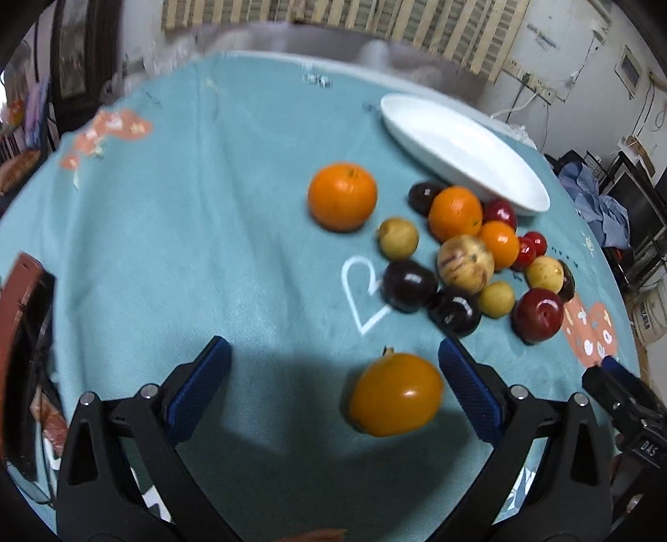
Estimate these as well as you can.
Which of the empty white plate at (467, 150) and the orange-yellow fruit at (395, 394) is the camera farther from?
the empty white plate
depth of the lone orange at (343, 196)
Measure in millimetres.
148 millimetres
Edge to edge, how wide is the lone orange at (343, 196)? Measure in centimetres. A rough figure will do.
4 centimetres
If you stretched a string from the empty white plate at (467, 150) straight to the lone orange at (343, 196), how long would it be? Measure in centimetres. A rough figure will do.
28 centimetres
